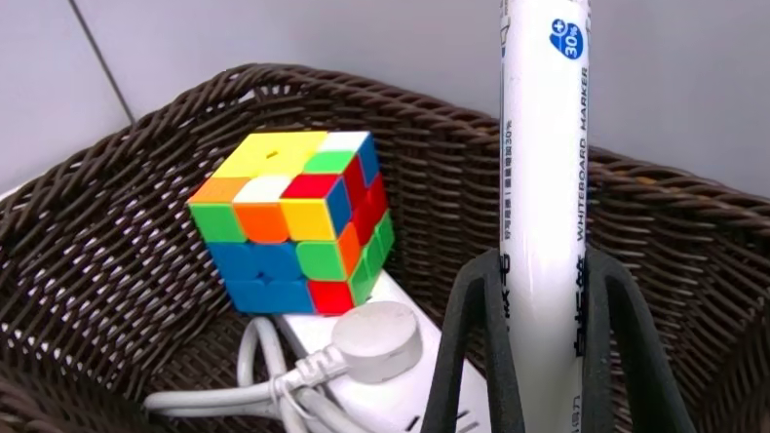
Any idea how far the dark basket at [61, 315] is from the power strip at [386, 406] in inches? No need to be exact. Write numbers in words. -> six inches
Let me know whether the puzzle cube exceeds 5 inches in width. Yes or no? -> no
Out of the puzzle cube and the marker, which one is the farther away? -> the puzzle cube
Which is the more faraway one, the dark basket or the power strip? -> the dark basket
